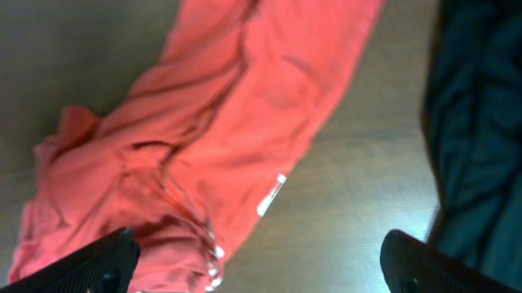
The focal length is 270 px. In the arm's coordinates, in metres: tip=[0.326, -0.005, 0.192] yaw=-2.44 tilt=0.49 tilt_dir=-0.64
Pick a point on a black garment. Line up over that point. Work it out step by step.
Black garment: at (474, 98)
Going straight down, the gripper lands at: (281, 185)
Error right in the picture ≈ 0.190 m
Error up in the picture ≈ 0.090 m
Picture right, in the arm's axes = (cos(yaw), sin(yaw)) = (cos(-2.44), sin(-2.44)) = (-0.764, -0.645)
Picture up, in the arm's axes = (-sin(yaw), cos(yaw)) = (0.645, -0.764)
Move = error right × picture right + error up × picture up = 0.190 × (-0.764, -0.645) + 0.090 × (0.645, -0.764) = (-0.087, -0.191) m
New position = tip + move = (0.326, -0.005) + (-0.087, -0.191) = (0.239, -0.196) m
Length of the move = √((-0.087)² + (-0.191)²) = 0.210 m
Lined up before moving (within 0.02 m)? 0.210 ≥ 0.02, so no
